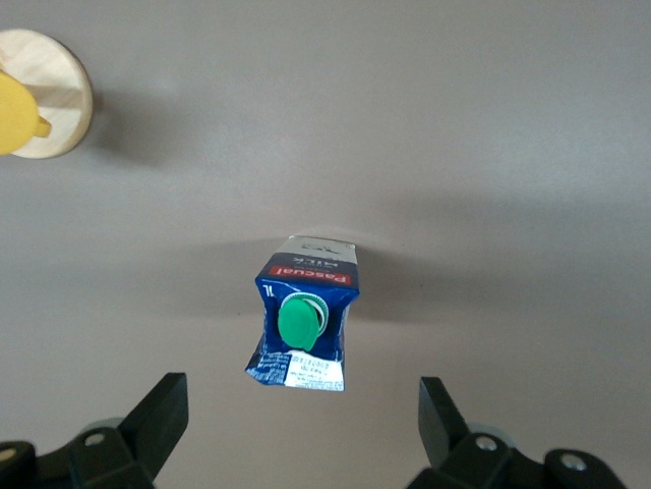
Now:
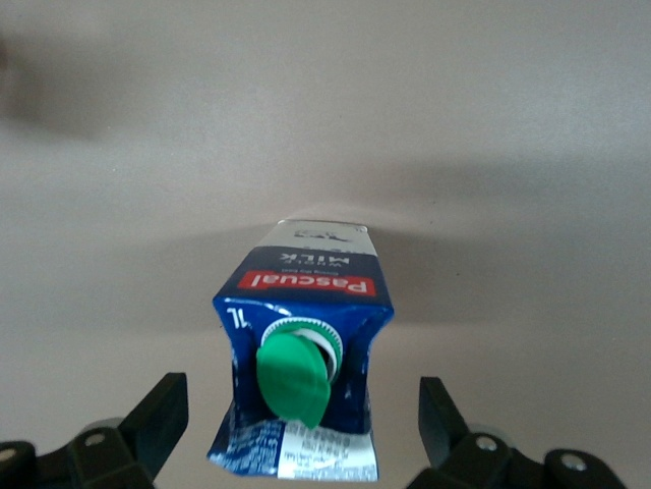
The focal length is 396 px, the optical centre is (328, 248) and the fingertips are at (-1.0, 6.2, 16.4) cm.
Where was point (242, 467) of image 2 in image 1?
[265, 379]
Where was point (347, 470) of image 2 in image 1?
[326, 382]
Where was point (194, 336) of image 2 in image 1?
[216, 320]
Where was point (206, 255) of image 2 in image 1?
[233, 257]
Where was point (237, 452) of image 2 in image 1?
[263, 368]
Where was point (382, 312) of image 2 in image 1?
[353, 293]
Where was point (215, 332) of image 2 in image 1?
[231, 318]
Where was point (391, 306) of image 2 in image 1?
[358, 290]
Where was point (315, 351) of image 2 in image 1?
[313, 310]
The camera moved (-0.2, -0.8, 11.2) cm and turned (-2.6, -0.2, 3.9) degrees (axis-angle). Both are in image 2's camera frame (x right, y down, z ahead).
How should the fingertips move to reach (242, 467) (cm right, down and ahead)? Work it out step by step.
Match in image 1: (265, 379)
Lens distortion: small
With the camera's turn undone = (265, 379) rotated by (2.6, 0.2, -3.9) degrees = (276, 363)
Parallax in y = 363 - 467 = -104 px
Pixels from centre = 363 - 248 = 115 px
Depth = (focal length * move down - pixels from centre * move ahead) / parallax = (396 * (-0.8) - 115 * 11.2) / (-104) = (-316.8 - 1288) / (-104) = -1604.8 / (-104) = 15.4 cm
Right of the camera = (x - centre x) * depth / focal length = (242 - 328) * 15.4 / 396 = -3.3 cm
Down from the camera = (y - centre y) * depth / focal length = (467 - 248) * 15.4 / 396 = 8.5 cm
Offset = (right, down, depth) - fingertips = (-3.3, 8.5, 15.4) - (-1.0, 6.2, 16.4) = (-2.3, 2.3, -1.0) cm
Would closing now pinch that exact spot? no
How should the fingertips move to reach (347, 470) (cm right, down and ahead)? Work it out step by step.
Match in image 1: (326, 382)
Lens distortion: small
With the camera's turn undone = (326, 382) rotated by (2.6, 0.2, -3.9) degrees = (336, 362)
Parallax in y = 362 - 470 = -108 px
Pixels from centre = 362 - 248 = 114 px
Depth = (focal length * move down - pixels from centre * move ahead) / parallax = (396 * (-0.8) - 114 * 11.2) / (-108) = (-316.8 - 1276.8) / (-108) = -1593.6 / (-108) = 14.8 cm
Right of the camera = (x - centre x) * depth / focal length = (347 - 328) * 14.8 / 396 = 0.7 cm
Down from the camera = (y - centre y) * depth / focal length = (470 - 248) * 14.8 / 396 = 8.3 cm
Offset = (right, down, depth) - fingertips = (0.7, 8.3, 14.8) - (-1.0, 6.2, 16.4) = (1.7, 2.1, -1.6) cm
Would closing now pinch that exact spot? no
